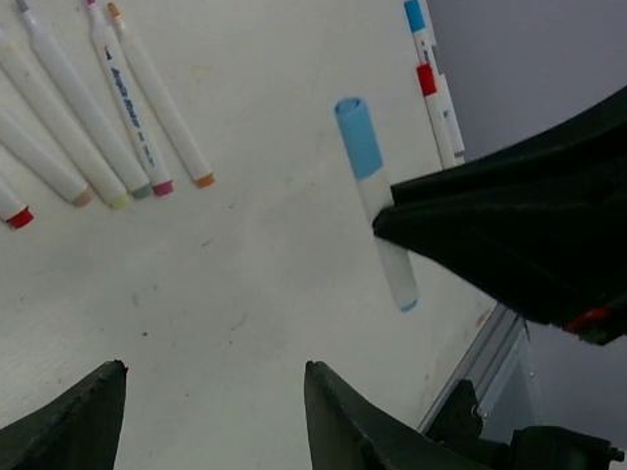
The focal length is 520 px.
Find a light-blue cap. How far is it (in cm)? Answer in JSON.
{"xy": [352, 110], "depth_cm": 18.6}
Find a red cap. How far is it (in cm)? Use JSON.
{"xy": [21, 218], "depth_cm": 24.0}
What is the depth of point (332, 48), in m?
0.424
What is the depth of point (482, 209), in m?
0.191
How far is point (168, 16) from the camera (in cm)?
30.8
